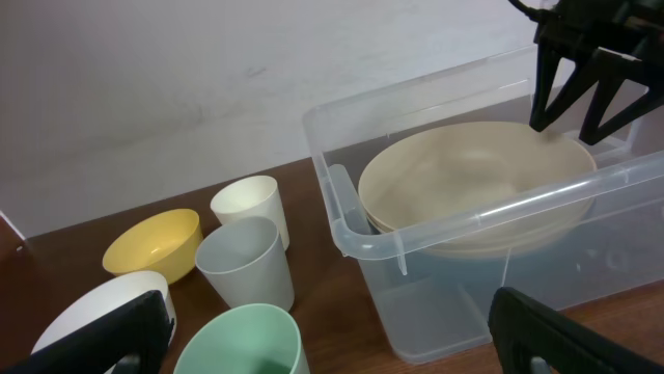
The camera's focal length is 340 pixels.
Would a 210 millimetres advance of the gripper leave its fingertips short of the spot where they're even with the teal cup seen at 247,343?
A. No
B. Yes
A.
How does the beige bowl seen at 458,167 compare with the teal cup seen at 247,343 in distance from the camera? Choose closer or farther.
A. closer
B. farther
B.
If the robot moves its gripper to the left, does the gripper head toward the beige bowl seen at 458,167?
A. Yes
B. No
B.
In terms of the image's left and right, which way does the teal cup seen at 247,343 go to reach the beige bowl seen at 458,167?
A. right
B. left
A.
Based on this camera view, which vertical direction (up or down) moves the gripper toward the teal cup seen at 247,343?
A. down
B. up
A.
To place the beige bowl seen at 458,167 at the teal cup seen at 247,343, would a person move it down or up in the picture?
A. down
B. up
A.
